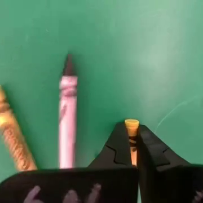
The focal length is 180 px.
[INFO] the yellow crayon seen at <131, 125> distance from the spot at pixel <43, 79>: 2.1 in
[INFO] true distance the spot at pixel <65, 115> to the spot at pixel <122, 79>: 1.5 in
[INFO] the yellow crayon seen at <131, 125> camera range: 4.0 in
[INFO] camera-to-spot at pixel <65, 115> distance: 3.9 in
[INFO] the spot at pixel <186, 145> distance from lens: 4.4 in
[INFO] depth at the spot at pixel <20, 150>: 4.1 in
